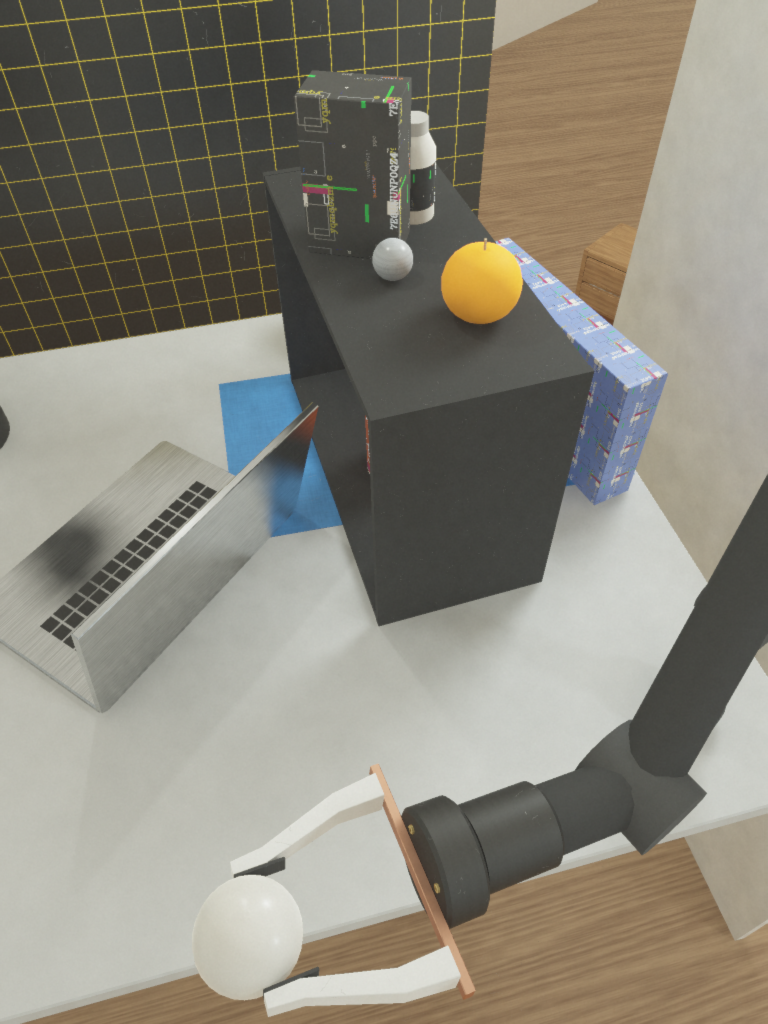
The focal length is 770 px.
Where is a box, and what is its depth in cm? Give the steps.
Pixel: (354, 160)
Opposite edges: (300, 164), (410, 165)
Size in the image = √((410 - 300)² + (165 - 164)²) = 110 px
Real size ≈ 10.6 cm
Depth = focal length × real size / size in the image = 770 × 10.6 / 110 = 74.2 cm
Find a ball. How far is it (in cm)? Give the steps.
Pixel: (247, 937)
Opposite edges: (192, 937), (302, 937)
Size in the image = 302 - 192 = 110 px
Real size ≈ 5.5 cm
Depth = focal length × real size / size in the image = 770 × 5.5 / 110 = 38.5 cm
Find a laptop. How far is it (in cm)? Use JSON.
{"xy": [127, 542], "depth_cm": 94.4}
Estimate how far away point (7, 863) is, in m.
0.717
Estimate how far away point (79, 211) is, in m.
1.278
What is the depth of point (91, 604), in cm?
88.5
